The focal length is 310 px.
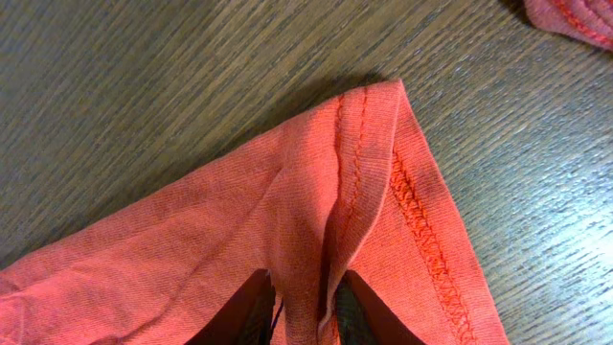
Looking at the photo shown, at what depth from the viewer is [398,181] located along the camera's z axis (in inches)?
3.41

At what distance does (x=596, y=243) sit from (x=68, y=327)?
0.178 metres

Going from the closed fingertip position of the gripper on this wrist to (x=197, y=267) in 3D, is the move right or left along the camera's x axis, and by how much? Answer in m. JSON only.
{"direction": "left", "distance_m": 0.035}

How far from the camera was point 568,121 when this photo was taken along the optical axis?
0.079 meters

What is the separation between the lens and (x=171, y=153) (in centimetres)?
10.1

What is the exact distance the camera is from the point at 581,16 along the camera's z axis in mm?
67

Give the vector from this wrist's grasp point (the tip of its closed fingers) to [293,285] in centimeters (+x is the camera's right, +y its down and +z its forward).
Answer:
(-0.3, 0.0, 0.1)

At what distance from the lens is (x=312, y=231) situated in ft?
0.301

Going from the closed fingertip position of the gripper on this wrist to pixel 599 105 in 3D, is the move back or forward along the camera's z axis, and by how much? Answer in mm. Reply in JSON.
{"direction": "back", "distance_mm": 18}

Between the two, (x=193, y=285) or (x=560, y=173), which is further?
(x=193, y=285)

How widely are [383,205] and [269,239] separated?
36 mm

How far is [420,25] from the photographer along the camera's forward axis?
0.081 metres

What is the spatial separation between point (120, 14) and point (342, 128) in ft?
0.254

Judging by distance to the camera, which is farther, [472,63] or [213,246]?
[213,246]

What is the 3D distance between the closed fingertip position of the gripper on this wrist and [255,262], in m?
0.017

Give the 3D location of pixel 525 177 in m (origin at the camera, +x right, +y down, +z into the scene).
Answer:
(0.060, 0.002, 0.083)

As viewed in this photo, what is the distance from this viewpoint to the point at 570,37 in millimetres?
75

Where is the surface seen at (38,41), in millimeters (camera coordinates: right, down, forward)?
(-88, -43, 102)

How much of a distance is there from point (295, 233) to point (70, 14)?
0.100 metres

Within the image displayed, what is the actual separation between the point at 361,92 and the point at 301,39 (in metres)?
0.023

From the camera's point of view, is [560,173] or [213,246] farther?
[213,246]

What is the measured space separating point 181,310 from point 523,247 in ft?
0.359

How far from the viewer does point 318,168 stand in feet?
0.290

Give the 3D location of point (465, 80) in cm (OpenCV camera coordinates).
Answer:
(4.3, -2.4, 8.1)

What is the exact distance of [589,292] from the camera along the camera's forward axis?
0.086 meters
